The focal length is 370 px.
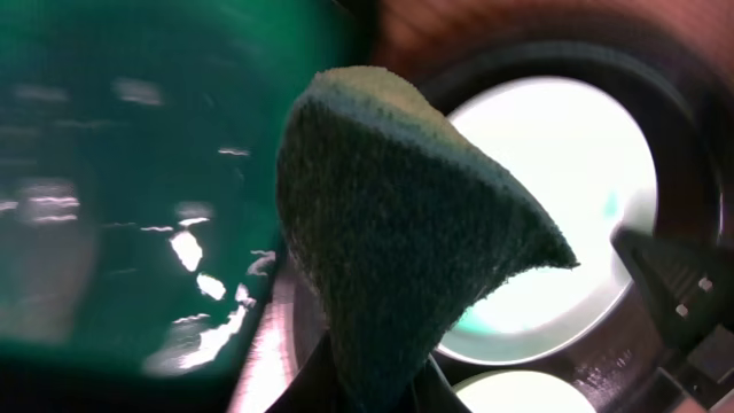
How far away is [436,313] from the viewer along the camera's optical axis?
0.233 feet

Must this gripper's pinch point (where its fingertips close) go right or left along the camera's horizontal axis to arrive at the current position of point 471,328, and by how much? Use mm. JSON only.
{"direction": "right", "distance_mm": 74}

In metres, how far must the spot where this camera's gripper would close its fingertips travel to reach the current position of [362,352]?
0.026

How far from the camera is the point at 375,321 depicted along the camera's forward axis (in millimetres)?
70

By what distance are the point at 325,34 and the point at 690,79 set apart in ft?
0.790

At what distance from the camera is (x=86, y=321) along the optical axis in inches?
8.15

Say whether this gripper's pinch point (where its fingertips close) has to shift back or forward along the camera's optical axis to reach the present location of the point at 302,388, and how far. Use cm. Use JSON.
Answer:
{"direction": "back", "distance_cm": 3.5}

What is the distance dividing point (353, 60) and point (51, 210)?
0.175 m

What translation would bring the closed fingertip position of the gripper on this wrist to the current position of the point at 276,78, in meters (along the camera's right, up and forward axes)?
(-0.047, 0.101, 0.100)

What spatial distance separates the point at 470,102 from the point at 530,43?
4.9 cm

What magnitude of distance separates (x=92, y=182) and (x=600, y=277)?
333 millimetres

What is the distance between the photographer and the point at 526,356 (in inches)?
11.03

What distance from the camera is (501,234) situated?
74 mm

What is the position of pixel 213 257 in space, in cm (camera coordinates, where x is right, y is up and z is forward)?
(-8.9, -2.9, 21.3)

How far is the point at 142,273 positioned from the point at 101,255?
0.89 inches

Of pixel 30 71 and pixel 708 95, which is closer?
pixel 30 71

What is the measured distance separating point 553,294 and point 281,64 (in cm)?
23.9

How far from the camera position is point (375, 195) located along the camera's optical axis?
7.3 cm

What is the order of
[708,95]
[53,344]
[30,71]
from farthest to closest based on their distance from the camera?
1. [708,95]
2. [53,344]
3. [30,71]

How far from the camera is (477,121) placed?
0.726ft

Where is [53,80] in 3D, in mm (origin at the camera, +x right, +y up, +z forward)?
(-149, 60, 174)

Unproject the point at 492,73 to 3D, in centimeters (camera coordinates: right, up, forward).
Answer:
(7.2, 7.7, 21.5)

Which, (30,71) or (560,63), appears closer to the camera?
(30,71)

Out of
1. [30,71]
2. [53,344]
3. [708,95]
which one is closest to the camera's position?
[30,71]

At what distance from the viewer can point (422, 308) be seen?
7.0 cm

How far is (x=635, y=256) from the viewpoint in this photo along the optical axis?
0.796ft

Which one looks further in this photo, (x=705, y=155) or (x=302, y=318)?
(x=705, y=155)
